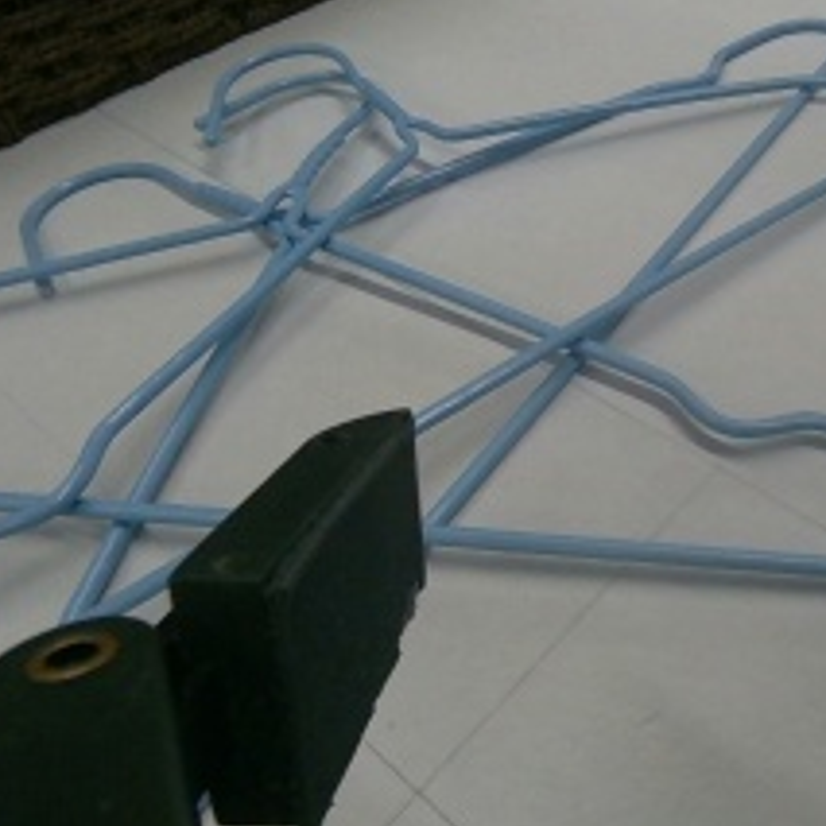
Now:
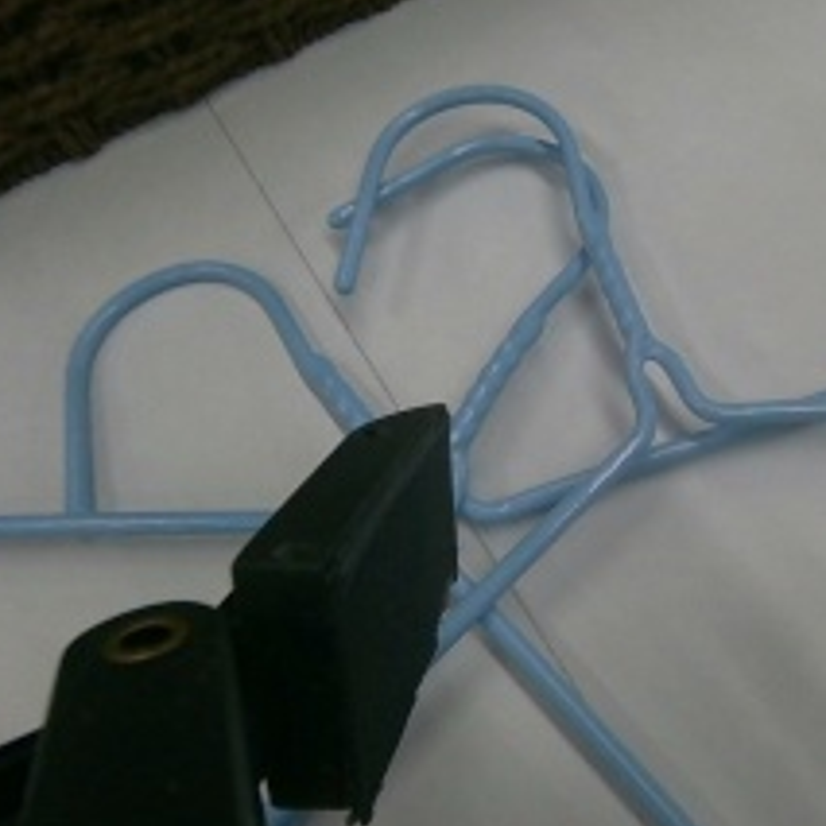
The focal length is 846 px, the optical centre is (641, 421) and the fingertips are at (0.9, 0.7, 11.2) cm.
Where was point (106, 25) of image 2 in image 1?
[25, 45]
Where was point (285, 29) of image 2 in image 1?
[145, 54]
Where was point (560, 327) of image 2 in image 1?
[355, 146]
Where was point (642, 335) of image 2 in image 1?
[402, 116]
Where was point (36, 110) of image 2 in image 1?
out of view
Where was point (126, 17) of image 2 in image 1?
[38, 41]
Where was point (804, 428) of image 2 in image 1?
[519, 154]
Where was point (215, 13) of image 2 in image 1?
[97, 41]
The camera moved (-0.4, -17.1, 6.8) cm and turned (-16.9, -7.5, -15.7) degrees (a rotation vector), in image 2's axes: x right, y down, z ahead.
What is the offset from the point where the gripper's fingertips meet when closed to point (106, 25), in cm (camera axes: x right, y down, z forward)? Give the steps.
In image 1: (25, 45)
Lens distortion: small
With the camera's turn undone = (25, 45) rotated by (16.9, 7.5, 15.7) degrees = (237, -433)
Shift in y = -433 - 25 = -458 px
Pixels from centre = -433 - 421 = -854 px
Depth = (focal length * move down - pixels from centre * move ahead) / shift = (846 * (-17.1) - (-854) * 6.8) / (-458) = (-14466.6 - (-5807.2)) / (-458) = -8659.4 / (-458) = 18.9 cm
Right of the camera ~ -12.1 cm
Down from the camera ~ -9.0 cm
From the fingertips = (right, down, depth) - fingertips = (-12.1, -9.0, 18.9) - (0.9, 0.7, 11.2) = (-13.0, -9.7, 7.7) cm
Is that point where the fingertips would close? no
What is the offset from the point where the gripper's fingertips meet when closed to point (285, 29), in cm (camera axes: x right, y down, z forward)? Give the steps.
In image 1: (145, 54)
Lens distortion: small
With the camera's turn undone = (145, 54) rotated by (16.9, 7.5, 15.7) degrees = (363, -393)
Shift in y = -393 - 29 = -422 px
Pixels from centre = -393 - 421 = -814 px
Depth = (focal length * move down - pixels from centre * move ahead) / shift = (846 * (-17.1) - (-814) * 6.8) / (-422) = (-14466.6 - (-5535.2)) / (-422) = -8931.4 / (-422) = 21.2 cm
Right of the camera = (x - centre x) * depth / focal length = (285 - 641) * 21.2 / 846 = -8.9 cm
Down from the camera = (y - centre y) * depth / focal length = (29 - 421) * 21.2 / 846 = -9.8 cm
From the fingertips = (right, down, depth) - fingertips = (-8.9, -9.8, 21.2) - (0.9, 0.7, 11.2) = (-9.8, -10.5, 10.0) cm
Is that point where the fingertips would close? no
